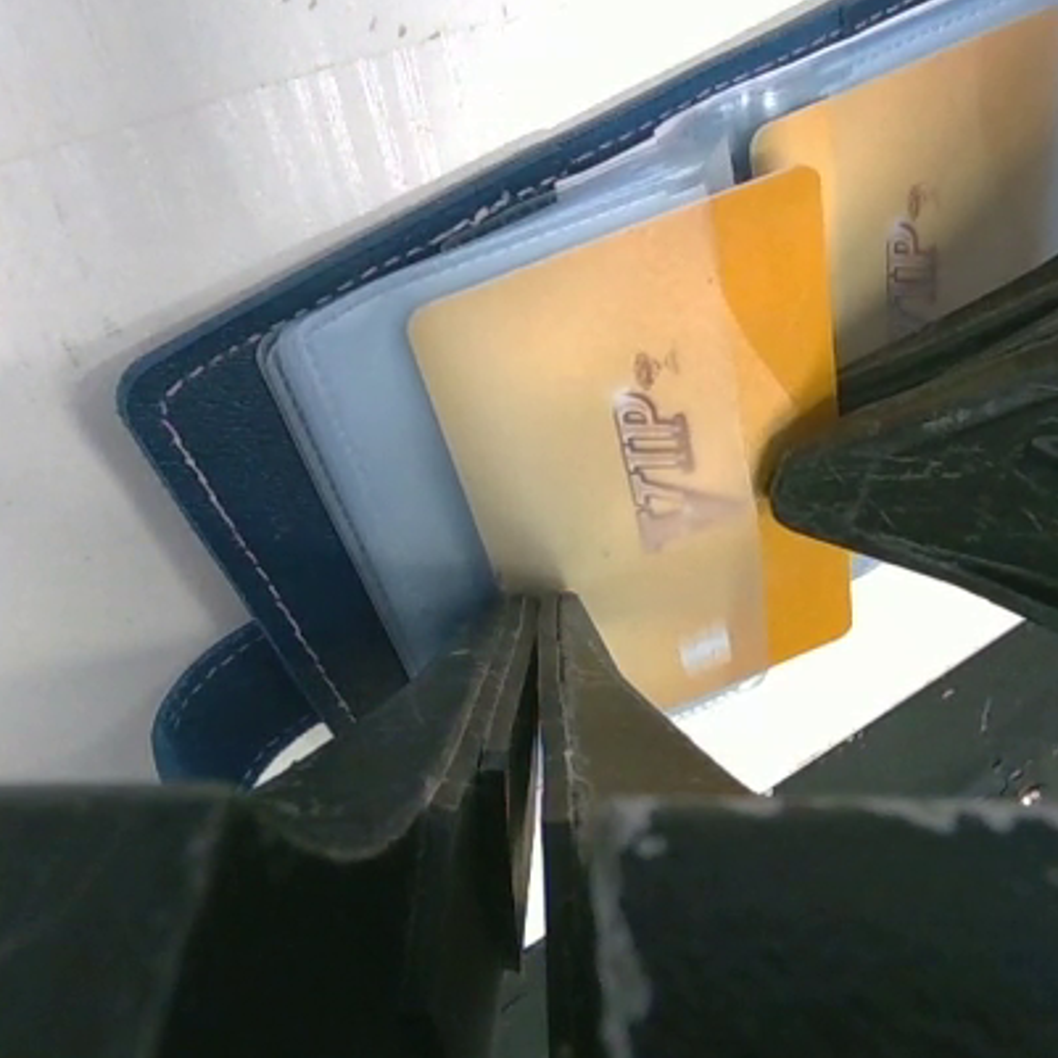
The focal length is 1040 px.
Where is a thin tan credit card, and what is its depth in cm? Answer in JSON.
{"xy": [613, 386], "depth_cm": 13.3}
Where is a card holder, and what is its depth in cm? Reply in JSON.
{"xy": [196, 402], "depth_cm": 11.3}
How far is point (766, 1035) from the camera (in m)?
0.029
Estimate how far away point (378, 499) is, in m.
0.127
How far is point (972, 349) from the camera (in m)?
0.142
